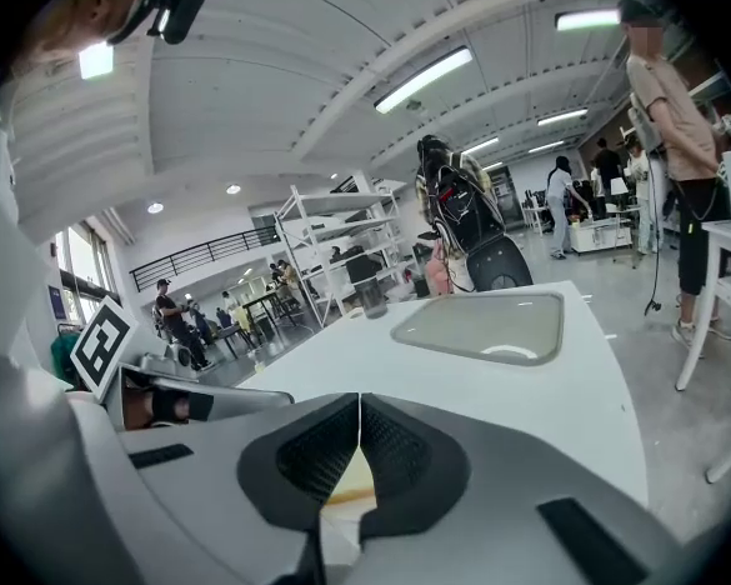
How far away does the point at <350, 308> sit from the point where this was shot, in feet? No need to be exact.
8
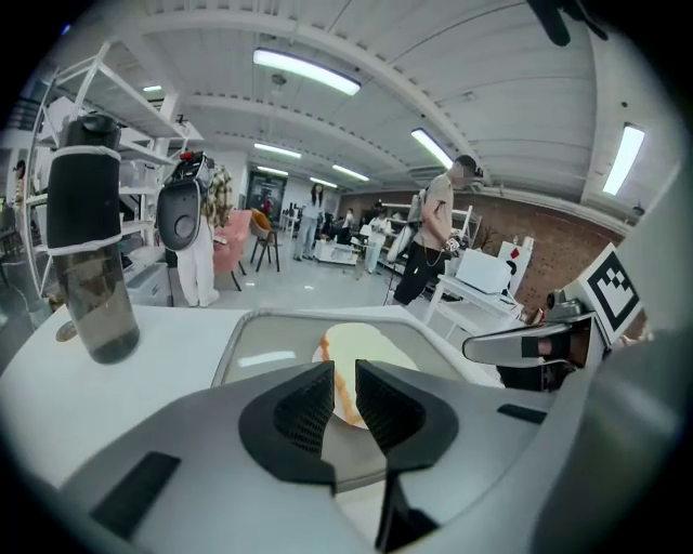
How far away does the point at <362, 285> sit from the point where this was shot, in feet? No need to be exact.
10
